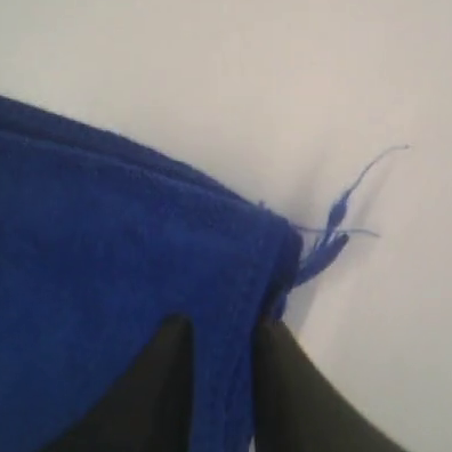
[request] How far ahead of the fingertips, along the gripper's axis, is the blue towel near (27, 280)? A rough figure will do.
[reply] Around 57 millimetres
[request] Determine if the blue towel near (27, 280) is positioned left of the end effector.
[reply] Yes
